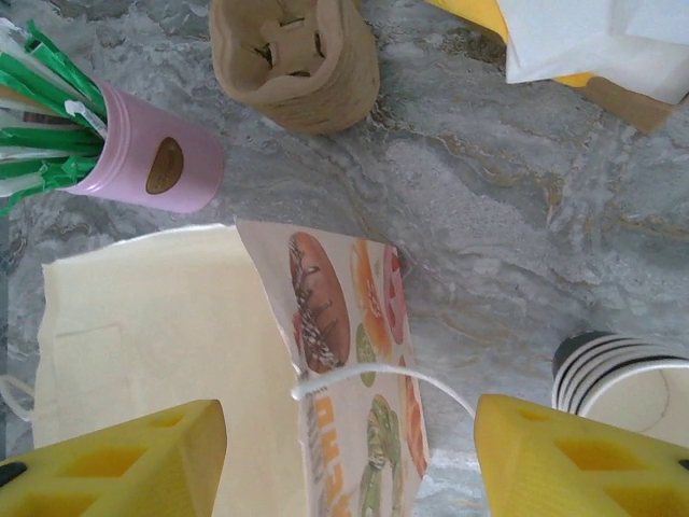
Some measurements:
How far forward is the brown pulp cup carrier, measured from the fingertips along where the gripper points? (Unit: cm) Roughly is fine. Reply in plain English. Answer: The brown pulp cup carrier is 31 cm ahead.
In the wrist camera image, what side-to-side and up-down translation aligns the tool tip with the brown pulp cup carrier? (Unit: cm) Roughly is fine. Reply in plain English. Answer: About 4 cm to the left and 7 cm up.
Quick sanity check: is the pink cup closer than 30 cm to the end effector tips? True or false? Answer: False
